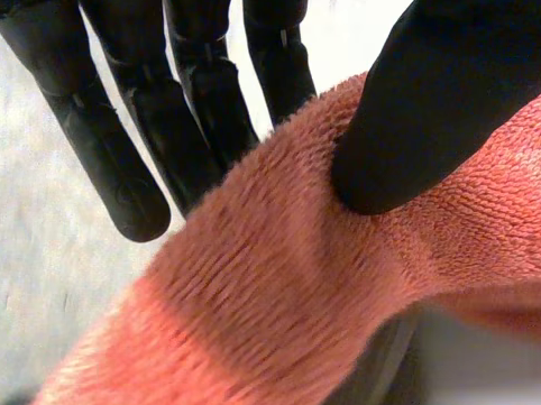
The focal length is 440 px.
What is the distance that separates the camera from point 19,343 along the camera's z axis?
515 millimetres

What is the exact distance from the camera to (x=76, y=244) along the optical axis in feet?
1.810

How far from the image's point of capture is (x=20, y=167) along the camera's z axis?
52.4 cm

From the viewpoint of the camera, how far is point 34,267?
0.527m

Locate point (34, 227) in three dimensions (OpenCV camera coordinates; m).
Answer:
(-0.289, 0.030, 0.528)

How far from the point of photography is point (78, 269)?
0.550 meters

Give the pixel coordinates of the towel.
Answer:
[348, 324]

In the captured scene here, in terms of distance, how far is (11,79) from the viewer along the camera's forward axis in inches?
20.59

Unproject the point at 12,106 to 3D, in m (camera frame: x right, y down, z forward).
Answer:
(-0.308, -0.116, 0.522)

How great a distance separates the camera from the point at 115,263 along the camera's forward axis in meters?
0.573

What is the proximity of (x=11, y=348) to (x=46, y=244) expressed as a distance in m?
0.131

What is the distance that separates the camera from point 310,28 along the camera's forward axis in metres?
0.732

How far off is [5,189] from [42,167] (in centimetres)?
4.9
